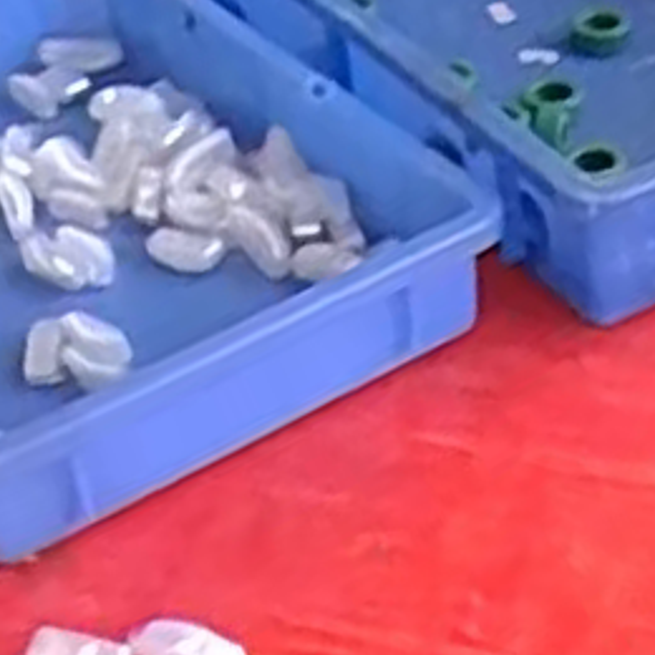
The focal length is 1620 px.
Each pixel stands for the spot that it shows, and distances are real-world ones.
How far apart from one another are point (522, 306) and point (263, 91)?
0.177 metres

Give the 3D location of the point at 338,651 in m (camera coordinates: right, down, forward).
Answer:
(0.004, 0.110, 0.552)

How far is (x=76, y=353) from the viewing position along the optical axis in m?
0.675

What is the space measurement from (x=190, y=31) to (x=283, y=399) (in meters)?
0.259

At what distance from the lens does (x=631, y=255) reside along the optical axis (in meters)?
0.646

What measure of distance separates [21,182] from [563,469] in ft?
1.008

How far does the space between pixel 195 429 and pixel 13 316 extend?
13.9 cm

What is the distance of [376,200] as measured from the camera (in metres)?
0.742

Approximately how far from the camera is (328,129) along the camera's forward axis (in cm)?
73.1

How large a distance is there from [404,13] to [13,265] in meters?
0.270

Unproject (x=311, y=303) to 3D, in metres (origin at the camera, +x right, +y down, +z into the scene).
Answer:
(-0.006, -0.009, 0.601)

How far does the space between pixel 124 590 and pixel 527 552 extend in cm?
14.4

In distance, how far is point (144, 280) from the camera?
0.724 meters

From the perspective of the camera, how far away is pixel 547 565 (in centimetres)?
56.8

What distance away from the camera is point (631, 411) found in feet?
2.061

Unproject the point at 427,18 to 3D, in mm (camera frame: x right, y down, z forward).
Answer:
(54, -166, 871)

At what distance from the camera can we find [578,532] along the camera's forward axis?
578mm

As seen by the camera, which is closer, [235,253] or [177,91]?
[235,253]

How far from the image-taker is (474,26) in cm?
86.3

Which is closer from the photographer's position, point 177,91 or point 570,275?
point 570,275
